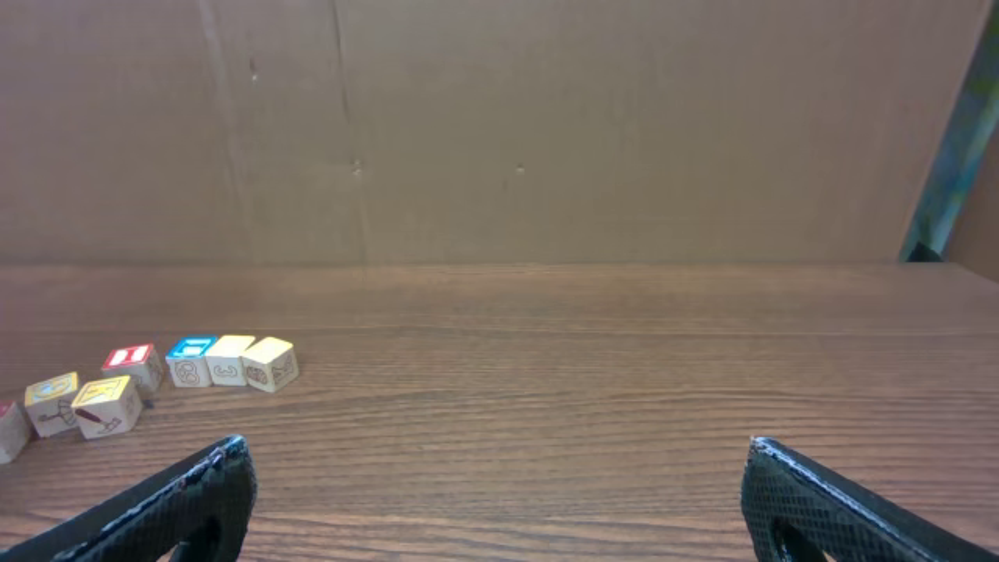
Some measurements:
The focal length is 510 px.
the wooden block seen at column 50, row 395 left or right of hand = left
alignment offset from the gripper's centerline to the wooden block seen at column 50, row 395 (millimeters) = 319 to the left, then 154 down
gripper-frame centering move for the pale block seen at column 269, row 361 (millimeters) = 179 to the left, then 152 down
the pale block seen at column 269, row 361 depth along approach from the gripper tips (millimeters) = 260
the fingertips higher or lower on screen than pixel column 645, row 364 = lower
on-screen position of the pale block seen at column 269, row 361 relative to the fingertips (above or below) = above
